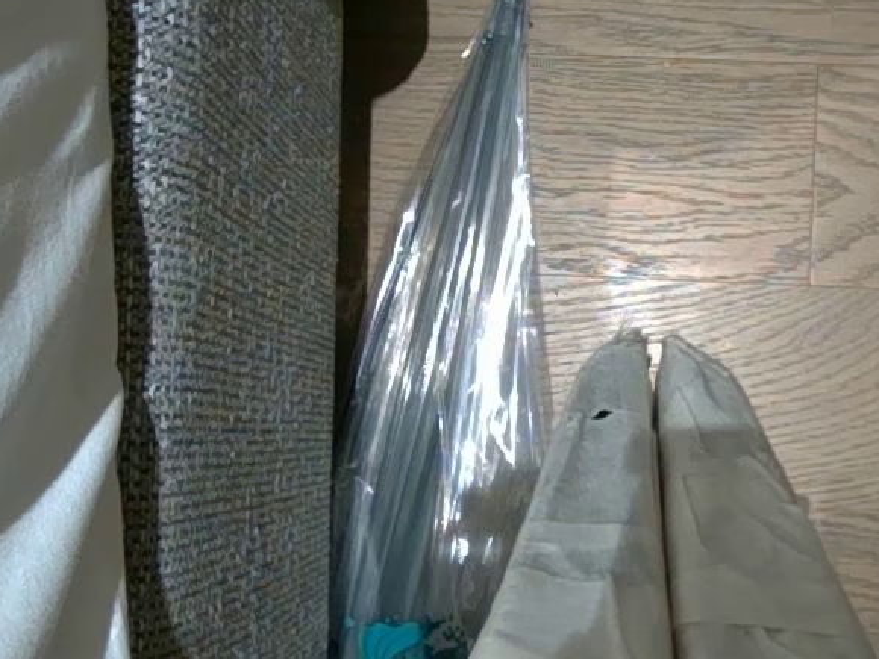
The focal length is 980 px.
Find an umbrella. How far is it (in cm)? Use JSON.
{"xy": [450, 385], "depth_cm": 54.1}
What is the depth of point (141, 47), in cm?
27.3
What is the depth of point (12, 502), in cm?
21.4
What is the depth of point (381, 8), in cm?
59.3
